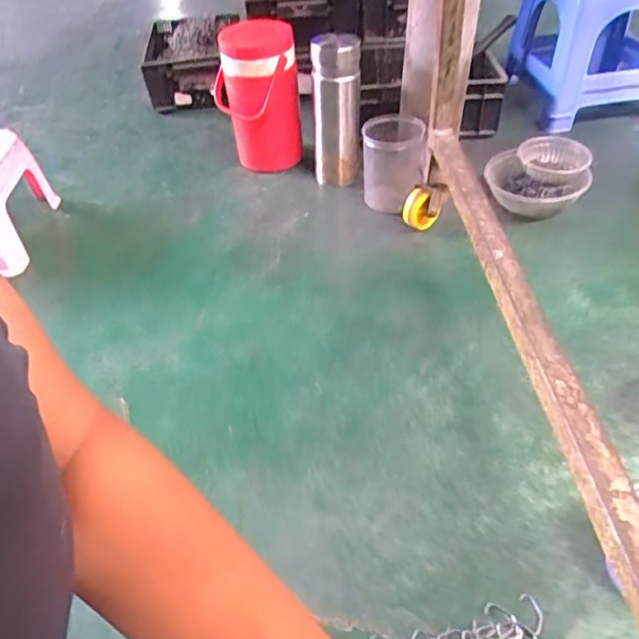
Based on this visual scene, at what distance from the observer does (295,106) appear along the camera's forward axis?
1.134 m

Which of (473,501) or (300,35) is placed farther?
(300,35)

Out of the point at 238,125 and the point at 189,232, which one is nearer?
the point at 189,232

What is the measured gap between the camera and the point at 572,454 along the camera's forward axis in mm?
495

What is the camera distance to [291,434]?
28.19 inches

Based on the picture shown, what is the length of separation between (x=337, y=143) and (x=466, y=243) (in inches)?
11.66

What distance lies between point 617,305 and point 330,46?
23.25 inches

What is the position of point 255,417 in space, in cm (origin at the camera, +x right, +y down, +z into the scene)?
(-7.9, 12.1, 74.0)

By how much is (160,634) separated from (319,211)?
2.760 ft

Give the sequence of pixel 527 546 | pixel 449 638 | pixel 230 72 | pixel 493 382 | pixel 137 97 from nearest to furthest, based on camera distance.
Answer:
pixel 449 638
pixel 527 546
pixel 493 382
pixel 230 72
pixel 137 97

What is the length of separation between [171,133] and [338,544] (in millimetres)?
976

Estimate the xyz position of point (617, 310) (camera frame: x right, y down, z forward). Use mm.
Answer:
(418, -13, 838)

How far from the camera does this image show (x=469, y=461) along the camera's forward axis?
0.678 meters

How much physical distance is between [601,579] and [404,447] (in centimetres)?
23.1

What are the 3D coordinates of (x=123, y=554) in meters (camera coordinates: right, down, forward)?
(-0.098, 0.117, 0.297)

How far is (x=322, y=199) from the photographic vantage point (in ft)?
3.569

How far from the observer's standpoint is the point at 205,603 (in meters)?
0.287

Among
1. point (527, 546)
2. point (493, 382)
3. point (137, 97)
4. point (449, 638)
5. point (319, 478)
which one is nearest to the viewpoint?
point (449, 638)

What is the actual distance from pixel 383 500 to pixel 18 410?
0.531m

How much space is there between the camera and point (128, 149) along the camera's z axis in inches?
50.80

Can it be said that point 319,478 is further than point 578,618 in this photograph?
Yes

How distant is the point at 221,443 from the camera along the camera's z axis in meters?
0.719

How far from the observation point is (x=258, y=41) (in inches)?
40.87
